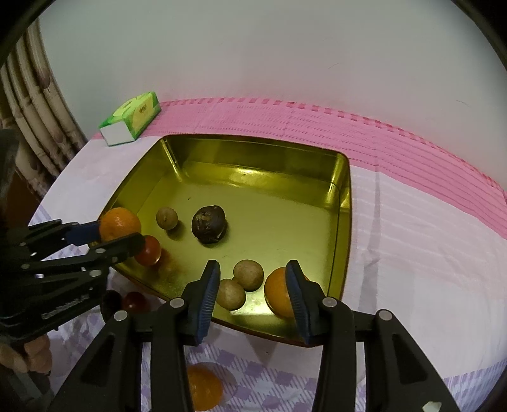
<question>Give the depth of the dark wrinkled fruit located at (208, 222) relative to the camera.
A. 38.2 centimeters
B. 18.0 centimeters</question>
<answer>B. 18.0 centimeters</answer>
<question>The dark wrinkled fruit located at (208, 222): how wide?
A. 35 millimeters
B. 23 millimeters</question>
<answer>A. 35 millimeters</answer>
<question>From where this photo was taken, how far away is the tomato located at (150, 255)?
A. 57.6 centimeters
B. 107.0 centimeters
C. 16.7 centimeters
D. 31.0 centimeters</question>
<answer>C. 16.7 centimeters</answer>
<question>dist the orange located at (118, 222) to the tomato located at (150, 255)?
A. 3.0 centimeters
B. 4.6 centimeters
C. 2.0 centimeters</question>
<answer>B. 4.6 centimeters</answer>
